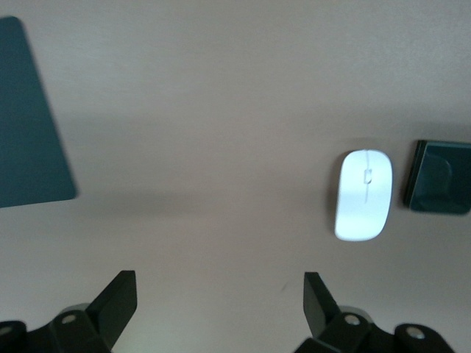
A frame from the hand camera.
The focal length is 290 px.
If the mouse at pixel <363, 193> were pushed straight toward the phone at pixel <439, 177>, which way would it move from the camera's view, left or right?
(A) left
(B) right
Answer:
B
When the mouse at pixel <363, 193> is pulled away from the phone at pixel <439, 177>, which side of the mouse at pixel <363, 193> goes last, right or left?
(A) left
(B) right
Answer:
B
